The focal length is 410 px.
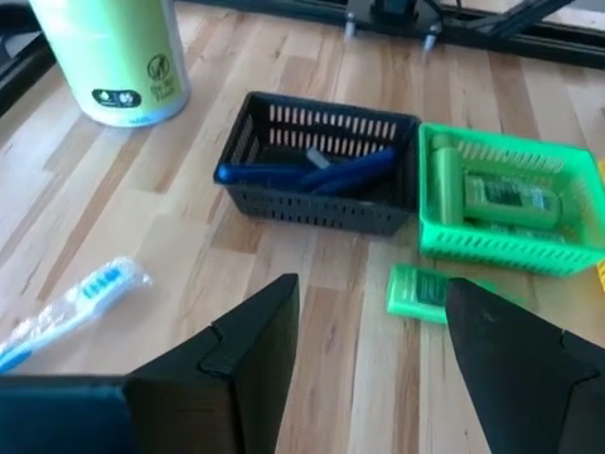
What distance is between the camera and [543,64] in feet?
1.753

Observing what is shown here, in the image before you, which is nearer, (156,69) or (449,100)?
(156,69)

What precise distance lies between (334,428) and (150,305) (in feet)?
0.514

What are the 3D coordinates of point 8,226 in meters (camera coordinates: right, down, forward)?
(-0.234, 0.000, 0.345)

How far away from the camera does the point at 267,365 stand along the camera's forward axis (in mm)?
76

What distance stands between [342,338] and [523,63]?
1.559 feet

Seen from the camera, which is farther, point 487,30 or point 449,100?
point 487,30

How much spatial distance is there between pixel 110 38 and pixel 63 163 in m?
0.121

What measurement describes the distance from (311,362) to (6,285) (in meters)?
0.230

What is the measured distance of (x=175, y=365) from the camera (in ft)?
0.207

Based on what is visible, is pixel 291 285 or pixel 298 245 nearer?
pixel 291 285

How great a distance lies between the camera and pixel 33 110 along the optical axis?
0.429 m

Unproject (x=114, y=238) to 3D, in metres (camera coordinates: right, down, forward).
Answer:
(-0.151, 0.010, 0.341)

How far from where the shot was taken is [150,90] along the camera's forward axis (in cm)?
39.3

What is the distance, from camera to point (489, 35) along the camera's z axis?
53.4cm

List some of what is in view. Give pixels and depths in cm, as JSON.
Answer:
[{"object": "small green bottle", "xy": [417, 293], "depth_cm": 29.0}]

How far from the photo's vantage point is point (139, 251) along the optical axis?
335mm

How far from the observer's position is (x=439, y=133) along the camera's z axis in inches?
13.61
